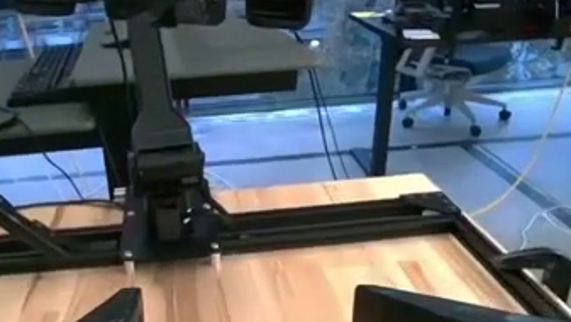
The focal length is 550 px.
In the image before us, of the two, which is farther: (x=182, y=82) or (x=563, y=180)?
(x=563, y=180)

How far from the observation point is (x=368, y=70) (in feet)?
12.277

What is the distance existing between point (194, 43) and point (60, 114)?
0.344m

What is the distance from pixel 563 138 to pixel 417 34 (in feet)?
5.220

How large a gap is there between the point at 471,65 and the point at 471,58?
0.041 meters

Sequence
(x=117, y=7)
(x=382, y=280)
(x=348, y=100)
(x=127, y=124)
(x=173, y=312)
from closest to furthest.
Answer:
1. (x=117, y=7)
2. (x=173, y=312)
3. (x=382, y=280)
4. (x=127, y=124)
5. (x=348, y=100)

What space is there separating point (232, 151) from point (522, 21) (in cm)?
155.1

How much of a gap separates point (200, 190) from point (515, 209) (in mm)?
2273

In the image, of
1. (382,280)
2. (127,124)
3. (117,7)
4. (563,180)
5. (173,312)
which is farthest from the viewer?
(563,180)

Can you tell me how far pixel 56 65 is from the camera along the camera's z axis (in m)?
1.211

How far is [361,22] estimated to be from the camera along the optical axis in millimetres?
2735

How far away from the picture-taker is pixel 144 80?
0.653m

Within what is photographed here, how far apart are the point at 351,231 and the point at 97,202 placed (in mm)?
379

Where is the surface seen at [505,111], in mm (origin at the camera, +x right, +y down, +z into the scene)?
(1355, -300, 3708)

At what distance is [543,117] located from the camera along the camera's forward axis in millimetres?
3819

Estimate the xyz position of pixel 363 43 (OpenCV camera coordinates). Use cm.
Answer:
(47.2, -73.7, 366.5)

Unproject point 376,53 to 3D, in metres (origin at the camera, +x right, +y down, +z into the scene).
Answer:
(0.563, -0.679, 3.708)

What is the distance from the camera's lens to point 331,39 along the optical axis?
3.616m

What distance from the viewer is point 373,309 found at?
9.6 cm

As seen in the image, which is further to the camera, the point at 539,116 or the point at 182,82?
the point at 539,116

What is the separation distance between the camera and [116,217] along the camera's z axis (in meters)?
0.755

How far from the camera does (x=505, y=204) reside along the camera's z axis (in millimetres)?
2712

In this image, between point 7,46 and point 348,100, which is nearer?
point 7,46
